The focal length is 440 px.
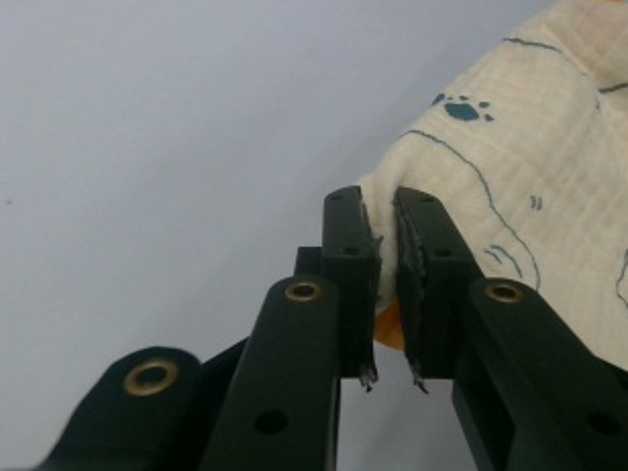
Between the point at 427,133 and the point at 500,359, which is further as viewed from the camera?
the point at 427,133

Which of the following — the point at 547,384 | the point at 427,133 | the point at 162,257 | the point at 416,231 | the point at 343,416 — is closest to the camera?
the point at 547,384

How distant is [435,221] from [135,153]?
0.170 metres

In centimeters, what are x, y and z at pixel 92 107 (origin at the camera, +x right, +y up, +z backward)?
(-11.2, 6.5, -23.3)

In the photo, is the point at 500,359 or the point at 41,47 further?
the point at 41,47

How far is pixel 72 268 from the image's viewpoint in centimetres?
19.4

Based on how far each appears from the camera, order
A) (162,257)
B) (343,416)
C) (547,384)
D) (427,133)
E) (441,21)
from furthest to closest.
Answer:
1. (441,21)
2. (162,257)
3. (343,416)
4. (427,133)
5. (547,384)

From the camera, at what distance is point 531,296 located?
0.234ft

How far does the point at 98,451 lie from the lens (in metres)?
0.050

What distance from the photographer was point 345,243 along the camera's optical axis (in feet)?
0.289

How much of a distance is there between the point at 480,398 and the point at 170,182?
0.175 metres

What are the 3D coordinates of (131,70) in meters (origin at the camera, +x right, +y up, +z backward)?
(-0.096, 0.088, -0.243)

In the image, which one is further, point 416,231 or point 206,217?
point 206,217

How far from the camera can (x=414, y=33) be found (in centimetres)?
24.4

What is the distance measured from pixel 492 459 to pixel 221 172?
0.174m

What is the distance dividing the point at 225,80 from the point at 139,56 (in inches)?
2.04

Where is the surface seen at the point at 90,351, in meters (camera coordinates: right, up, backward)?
(-0.086, -0.045, -0.177)

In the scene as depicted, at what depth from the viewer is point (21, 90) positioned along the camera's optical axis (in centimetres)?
24.0

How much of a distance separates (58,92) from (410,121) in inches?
7.16

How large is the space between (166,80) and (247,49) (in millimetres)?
46

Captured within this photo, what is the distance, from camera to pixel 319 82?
0.232 metres

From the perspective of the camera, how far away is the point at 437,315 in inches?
3.20

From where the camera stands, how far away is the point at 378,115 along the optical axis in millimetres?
220
